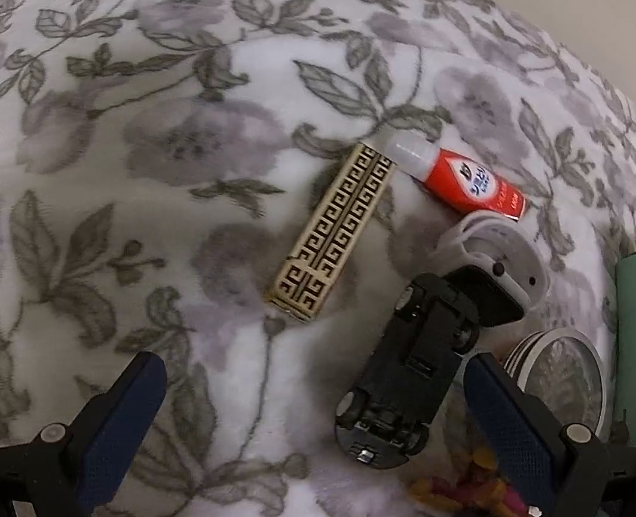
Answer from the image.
Let me know the depth of the point at (321, 29). Use a full sentence. Answer: Along the camera's viewing axis, the point at (321, 29) is 196 millimeters out.
Let me know the depth of the point at (173, 423). Use a full sentence. Answer: Along the camera's viewing axis, the point at (173, 423) is 123 millimeters out.
Let me know the depth of the point at (67, 6). Use a full sentence. Answer: Along the camera's viewing axis, the point at (67, 6) is 172 millimeters out.
Let me know the depth of the point at (201, 366). Use a full sentence. Answer: Along the camera's viewing axis, the point at (201, 366) is 131 millimeters out.
